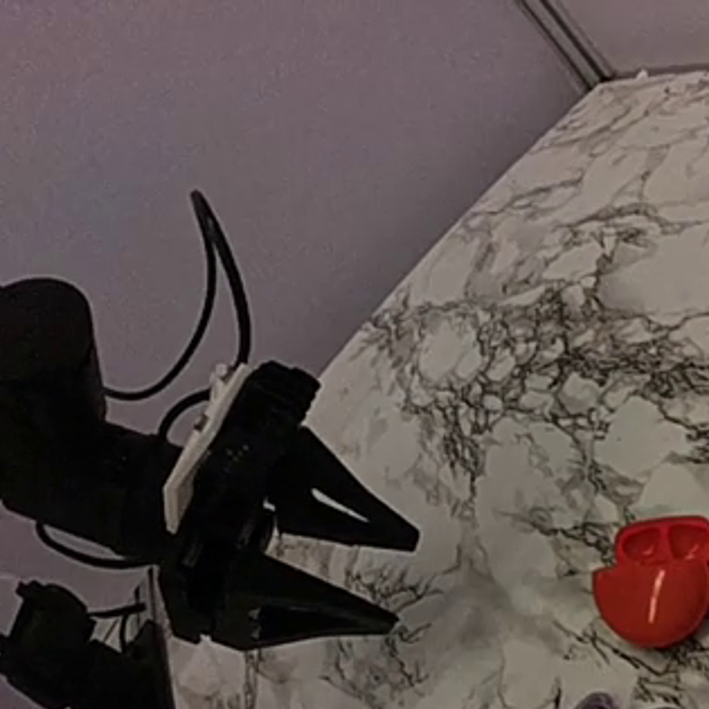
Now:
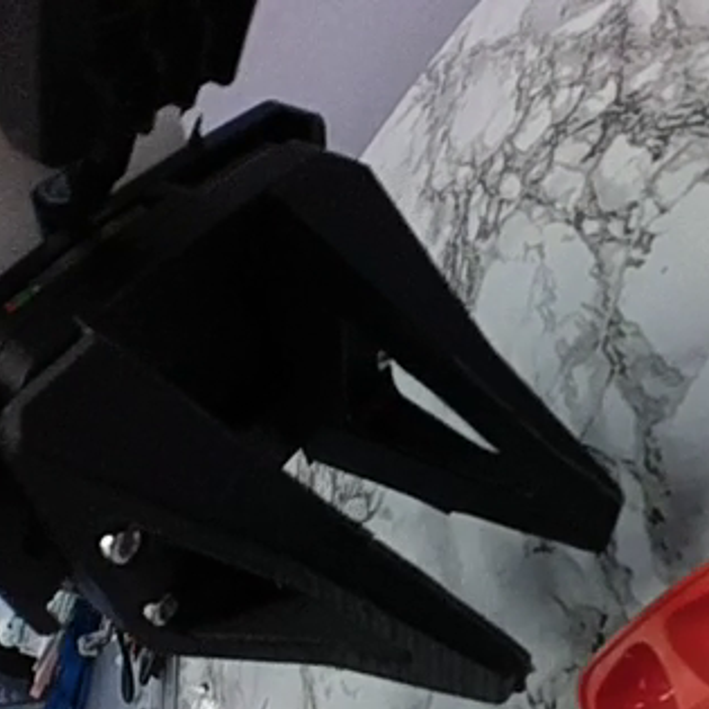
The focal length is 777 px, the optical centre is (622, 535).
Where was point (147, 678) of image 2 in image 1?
out of view
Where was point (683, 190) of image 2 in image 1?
[622, 400]
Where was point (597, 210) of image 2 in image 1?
[567, 413]
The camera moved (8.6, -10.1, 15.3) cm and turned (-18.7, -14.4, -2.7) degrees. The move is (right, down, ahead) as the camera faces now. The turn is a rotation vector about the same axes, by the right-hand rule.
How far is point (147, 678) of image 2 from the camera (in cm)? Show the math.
Same point in image 1: out of view, so can't triangulate
Estimated depth ≈ 46.8 cm
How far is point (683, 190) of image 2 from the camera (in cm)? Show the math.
Same point in image 1: (622, 400)
Lens distortion: too large to triangulate
Estimated depth ≈ 19.7 cm
